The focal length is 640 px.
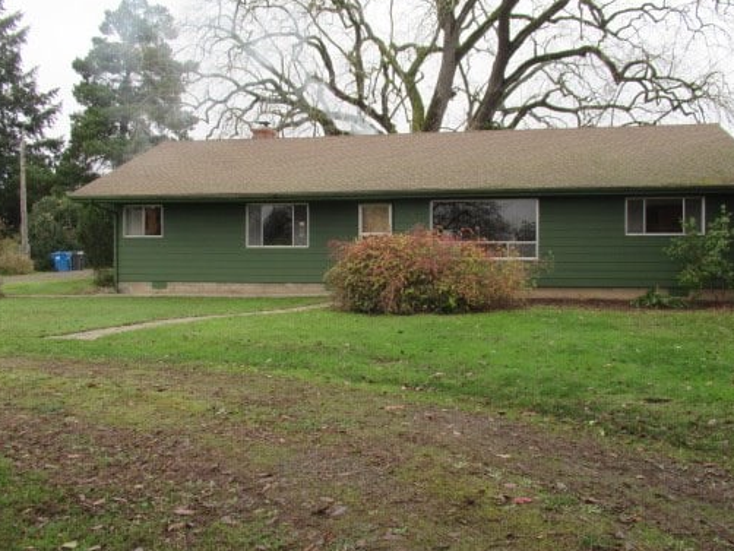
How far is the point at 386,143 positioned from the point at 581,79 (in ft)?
43.9

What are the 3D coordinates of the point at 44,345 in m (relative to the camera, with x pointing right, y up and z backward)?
(-4.49, -0.97, -9.13)

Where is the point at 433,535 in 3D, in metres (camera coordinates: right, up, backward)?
(0.36, -1.38, -3.46)

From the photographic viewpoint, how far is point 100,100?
41.9 meters

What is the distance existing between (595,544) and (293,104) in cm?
2843

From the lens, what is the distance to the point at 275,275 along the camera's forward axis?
17433mm

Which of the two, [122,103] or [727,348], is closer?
[727,348]

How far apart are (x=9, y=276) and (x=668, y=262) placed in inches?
1007

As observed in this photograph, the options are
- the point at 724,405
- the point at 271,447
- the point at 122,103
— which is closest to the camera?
the point at 271,447

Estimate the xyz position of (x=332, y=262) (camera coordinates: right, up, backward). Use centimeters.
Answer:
(-89, 36, -1681)

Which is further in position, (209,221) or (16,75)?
(16,75)

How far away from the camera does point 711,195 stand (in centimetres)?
1448

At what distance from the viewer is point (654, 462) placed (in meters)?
4.58

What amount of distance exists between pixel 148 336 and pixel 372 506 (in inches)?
271

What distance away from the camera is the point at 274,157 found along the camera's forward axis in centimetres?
1936

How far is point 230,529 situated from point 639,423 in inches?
138

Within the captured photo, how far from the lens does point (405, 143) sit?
19.3m

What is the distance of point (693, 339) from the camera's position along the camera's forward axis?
8654 mm

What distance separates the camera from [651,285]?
14904mm

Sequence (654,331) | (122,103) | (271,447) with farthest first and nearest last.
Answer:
(122,103), (654,331), (271,447)

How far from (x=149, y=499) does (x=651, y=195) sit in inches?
547

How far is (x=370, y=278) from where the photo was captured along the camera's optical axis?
12.2 meters

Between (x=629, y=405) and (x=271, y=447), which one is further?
(x=629, y=405)
